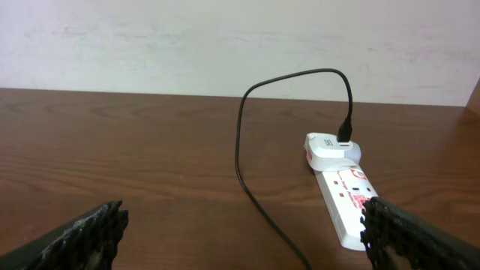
the white adapter at [334, 157] lateral side relative to the gripper: Right
the white adapter at [334, 157] along-axis offset from the gripper tips: 8.4 inches
